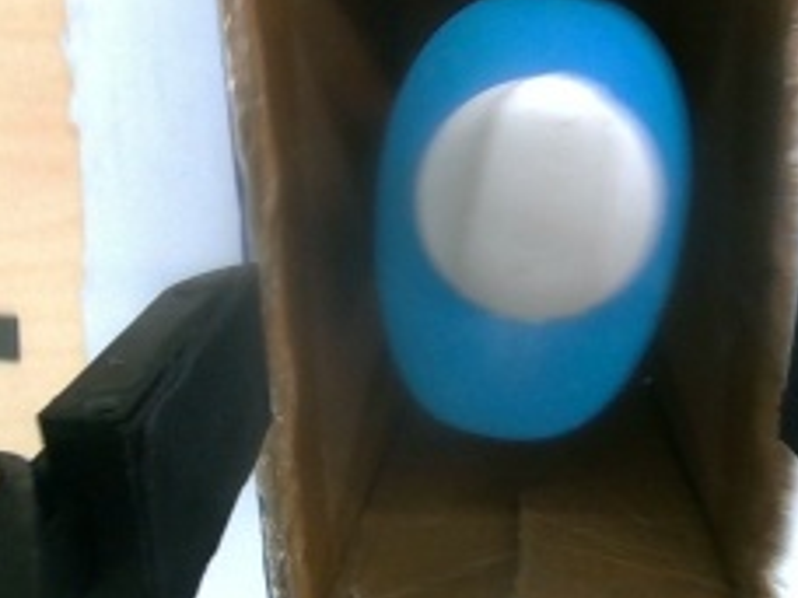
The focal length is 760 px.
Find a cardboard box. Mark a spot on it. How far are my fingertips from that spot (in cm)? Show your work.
Where the fingertips would meet: at (513, 313), depth ≈ 11.4 cm
Cardboard box: at (603, 533), depth ≈ 15.4 cm
Forward = object depth - fingertip depth = 15.4 - 11.4 = 4.0 cm
Right of the fingertips ≈ 2.2 cm
Down from the fingertips ≈ 4.7 cm
Straight-line distance = √(forward² + right² + down²) = √(4.0² + 2.2² + 4.7²) = 6.6 cm
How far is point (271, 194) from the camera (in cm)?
13.4
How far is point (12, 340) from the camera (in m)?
0.34
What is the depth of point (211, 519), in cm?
8.1
